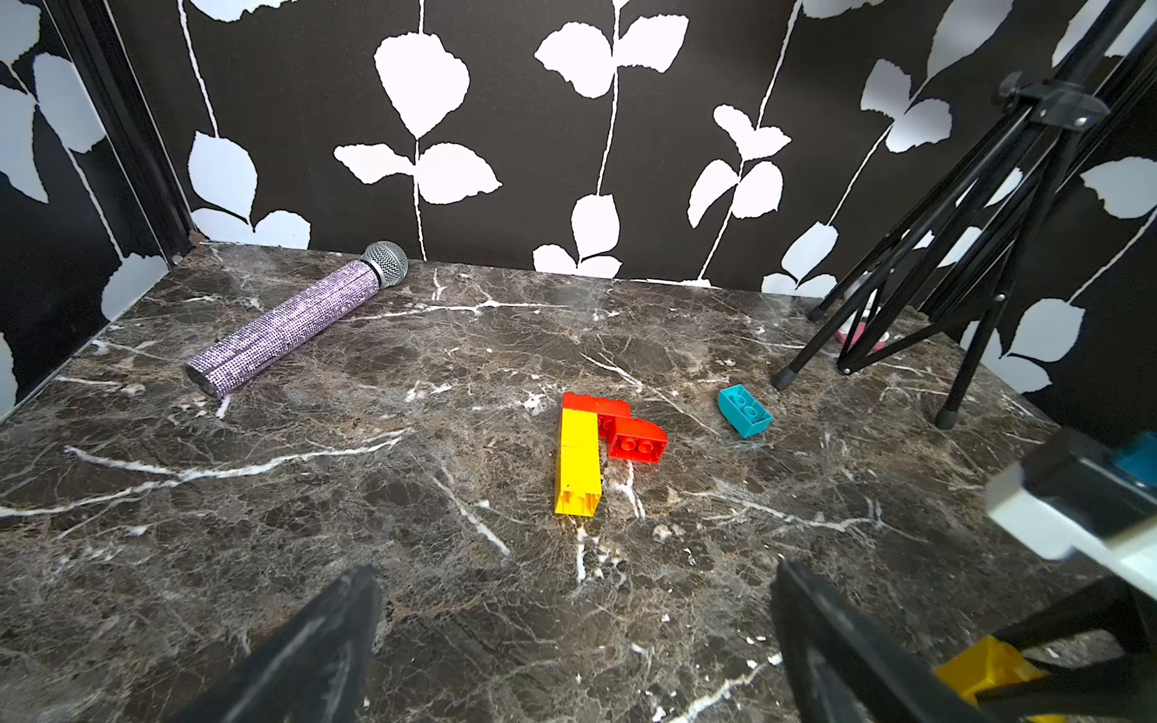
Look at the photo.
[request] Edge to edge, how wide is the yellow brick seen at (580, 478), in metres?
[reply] I'd say 0.034 metres.
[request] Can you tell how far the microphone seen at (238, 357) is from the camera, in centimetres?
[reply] About 33.7 centimetres.
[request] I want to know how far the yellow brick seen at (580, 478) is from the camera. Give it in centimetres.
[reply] 31.2 centimetres from the camera.
